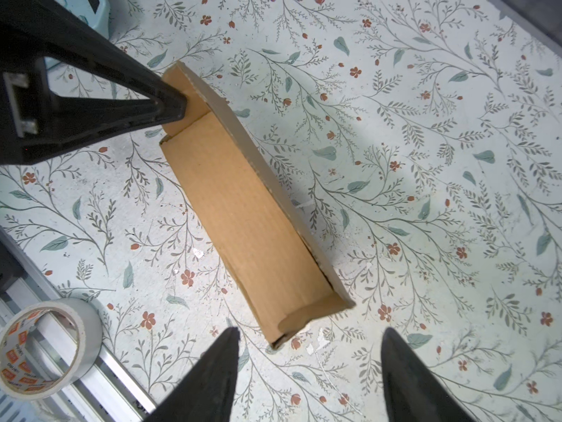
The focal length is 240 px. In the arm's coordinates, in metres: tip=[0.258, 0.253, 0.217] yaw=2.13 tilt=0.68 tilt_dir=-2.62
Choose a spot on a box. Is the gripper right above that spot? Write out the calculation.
Box: at (275, 260)
Going straight down, the gripper lands at: (311, 315)
Offset right in the image ≈ -0.024 m
Offset up in the image ≈ 0.031 m
Image right, in the arm's axes = (cos(yaw), sin(yaw)) = (cos(2.13), sin(2.13)) = (-0.531, 0.848)
Image up, in the arm's axes = (-sin(yaw), cos(yaw)) = (-0.848, -0.531)
Move = offset right × image right + offset up × image up = -0.024 × (-0.531, 0.848) + 0.031 × (-0.848, -0.531) = (-0.014, -0.037) m
Goal = tip + move = (0.258, 0.253) + (-0.014, -0.037) = (0.244, 0.216) m
Distance to move = √((-0.014)² + (-0.037)²) = 0.040 m
Lined up (within 0.02 m)? 0.040 ≥ 0.02, so no
